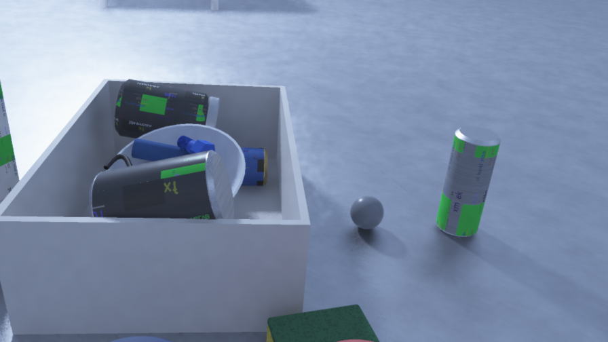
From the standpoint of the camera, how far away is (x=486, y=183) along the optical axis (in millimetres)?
637

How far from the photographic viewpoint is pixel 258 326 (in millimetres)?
496

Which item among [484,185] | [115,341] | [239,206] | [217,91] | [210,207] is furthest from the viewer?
[217,91]

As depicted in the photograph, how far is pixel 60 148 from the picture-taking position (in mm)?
565

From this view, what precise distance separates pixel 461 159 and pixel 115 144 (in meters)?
0.50

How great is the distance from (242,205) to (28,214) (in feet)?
0.90

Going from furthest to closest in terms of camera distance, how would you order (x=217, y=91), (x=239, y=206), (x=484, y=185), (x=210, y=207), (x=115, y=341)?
(x=217, y=91)
(x=239, y=206)
(x=484, y=185)
(x=210, y=207)
(x=115, y=341)

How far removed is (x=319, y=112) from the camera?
103.9cm

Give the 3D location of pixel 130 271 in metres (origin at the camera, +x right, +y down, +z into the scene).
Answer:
(-0.149, 0.086, 0.454)

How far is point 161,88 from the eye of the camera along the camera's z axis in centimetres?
68.0

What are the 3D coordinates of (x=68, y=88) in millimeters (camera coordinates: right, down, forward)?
(-474, -166, 1062)

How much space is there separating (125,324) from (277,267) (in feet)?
0.49

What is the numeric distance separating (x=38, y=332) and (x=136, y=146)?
0.23 metres

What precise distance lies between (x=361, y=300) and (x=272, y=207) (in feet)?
0.66

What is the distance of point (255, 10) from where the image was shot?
196.8 centimetres

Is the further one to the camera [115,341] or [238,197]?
[238,197]

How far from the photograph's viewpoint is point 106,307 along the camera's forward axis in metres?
0.47

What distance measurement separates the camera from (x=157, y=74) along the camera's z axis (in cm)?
118.3

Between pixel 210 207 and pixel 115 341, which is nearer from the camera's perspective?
pixel 115 341

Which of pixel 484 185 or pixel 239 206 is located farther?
pixel 239 206

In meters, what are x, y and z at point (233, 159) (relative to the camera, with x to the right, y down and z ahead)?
(-0.084, -0.013, 0.629)

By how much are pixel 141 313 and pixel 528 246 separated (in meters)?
0.47

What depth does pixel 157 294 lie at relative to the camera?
18.42 inches
